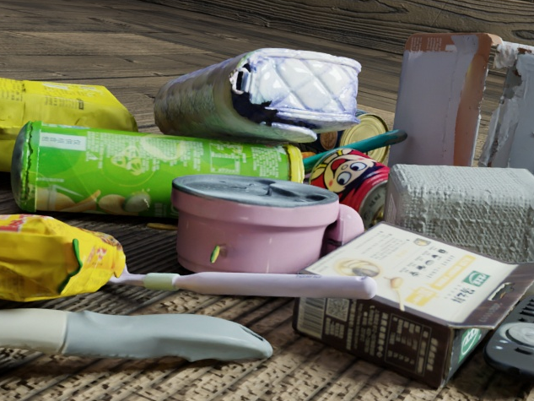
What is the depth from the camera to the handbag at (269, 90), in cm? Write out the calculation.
Opposite edges: (155, 97), (357, 104)
Actual size across the view ≈ 18.4 cm
Size in the image = √((357 − 155)² + (104 − 97)²) = 202 px
Focal length ≈ 770 px
Distance from the camera = focal length × actual size ÷ size in the image = 770 × 18.4 ÷ 202 = 70.1 cm
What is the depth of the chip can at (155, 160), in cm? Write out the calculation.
Opposite edges: (13, 153), (303, 181)
Actual size across the view ≈ 23.6 cm
Size in the image = √((303 − 13)² + (181 − 153)²) = 291 px
Distance from the camera = focal length × actual size ÷ size in the image = 770 × 23.6 ÷ 291 = 62.4 cm
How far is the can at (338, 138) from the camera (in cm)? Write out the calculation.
Opposite edges: (298, 145), (389, 151)
Actual size across the view ≈ 10.7 cm
Size in the image = √((389 − 298)² + (151 − 145)²) = 91 px
Distance from the camera = focal length × actual size ÷ size in the image = 770 × 10.7 ÷ 91 = 90.5 cm
